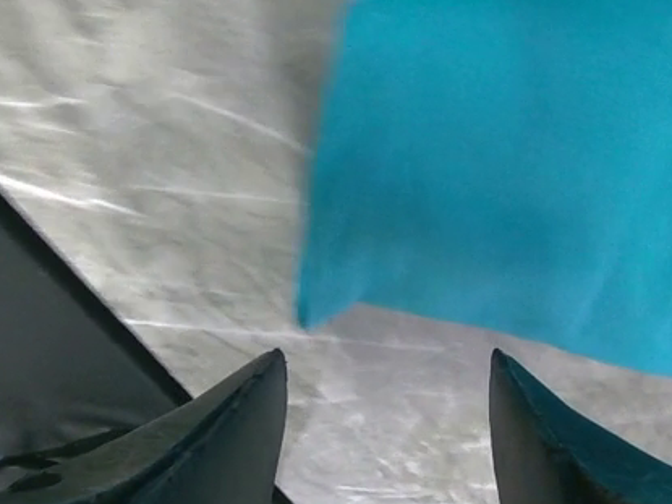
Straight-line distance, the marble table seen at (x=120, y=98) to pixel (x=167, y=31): 19 millimetres.
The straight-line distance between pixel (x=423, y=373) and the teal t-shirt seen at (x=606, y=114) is 101 millimetres.
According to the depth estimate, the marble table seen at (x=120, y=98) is 137 millimetres from the camera.
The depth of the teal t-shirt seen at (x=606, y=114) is 125 millimetres.
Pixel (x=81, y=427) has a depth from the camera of 231 millimetres.
